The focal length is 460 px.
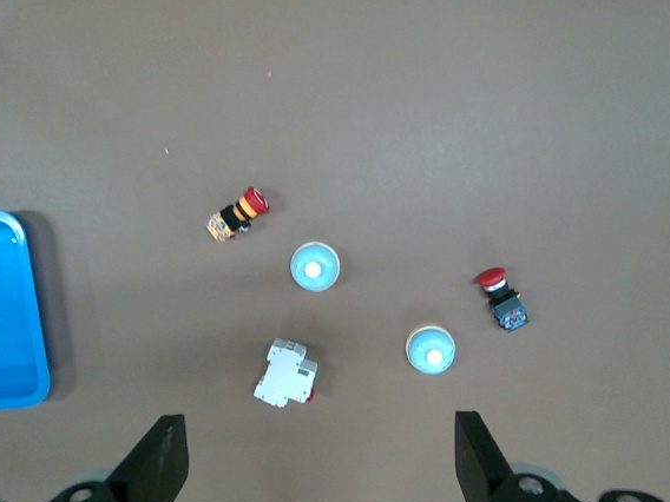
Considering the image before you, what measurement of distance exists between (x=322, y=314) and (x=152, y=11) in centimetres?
44.5

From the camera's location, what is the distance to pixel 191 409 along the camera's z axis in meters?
0.638

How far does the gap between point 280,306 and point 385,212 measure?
18.8 centimetres

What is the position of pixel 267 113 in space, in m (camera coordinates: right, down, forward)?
(-0.087, -0.176, 0.589)

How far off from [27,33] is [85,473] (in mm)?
602

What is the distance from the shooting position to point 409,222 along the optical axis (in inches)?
23.31

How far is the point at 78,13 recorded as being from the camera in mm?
591

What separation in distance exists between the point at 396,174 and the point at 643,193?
0.317m

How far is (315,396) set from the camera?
0.625 meters

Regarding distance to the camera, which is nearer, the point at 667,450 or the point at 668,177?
the point at 668,177

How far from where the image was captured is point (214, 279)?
24.28 inches

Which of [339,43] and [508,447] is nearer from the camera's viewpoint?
[339,43]

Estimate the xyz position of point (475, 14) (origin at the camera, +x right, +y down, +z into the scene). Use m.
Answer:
(0.175, -0.294, 0.559)

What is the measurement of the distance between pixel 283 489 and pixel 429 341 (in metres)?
0.302

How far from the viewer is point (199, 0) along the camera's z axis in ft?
1.903

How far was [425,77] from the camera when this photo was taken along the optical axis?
57.1cm

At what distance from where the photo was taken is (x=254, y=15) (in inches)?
22.73

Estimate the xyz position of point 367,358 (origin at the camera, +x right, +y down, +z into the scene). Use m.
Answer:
(0.044, 0.146, 0.616)

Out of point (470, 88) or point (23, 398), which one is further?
point (23, 398)

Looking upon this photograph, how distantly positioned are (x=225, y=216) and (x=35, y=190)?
10.55 inches

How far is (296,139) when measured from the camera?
0.590 meters
